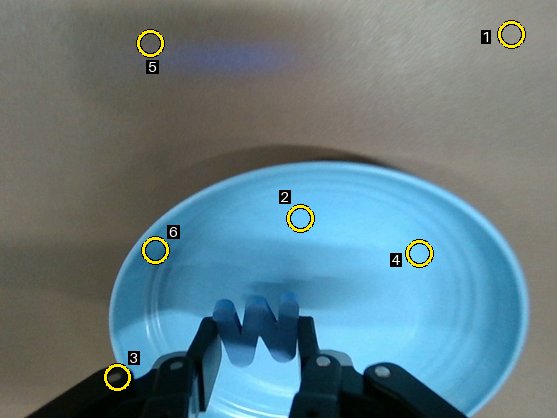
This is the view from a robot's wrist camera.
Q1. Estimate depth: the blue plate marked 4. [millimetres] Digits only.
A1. 163

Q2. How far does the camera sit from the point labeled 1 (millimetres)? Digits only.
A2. 124

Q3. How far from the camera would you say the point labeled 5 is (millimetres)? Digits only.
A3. 128

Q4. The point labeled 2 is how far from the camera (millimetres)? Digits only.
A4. 155

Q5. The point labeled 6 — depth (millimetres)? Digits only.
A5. 148

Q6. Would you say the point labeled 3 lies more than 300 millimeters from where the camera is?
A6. Nope

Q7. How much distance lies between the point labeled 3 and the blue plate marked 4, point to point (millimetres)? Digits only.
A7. 136

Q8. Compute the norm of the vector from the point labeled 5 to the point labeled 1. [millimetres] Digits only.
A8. 136

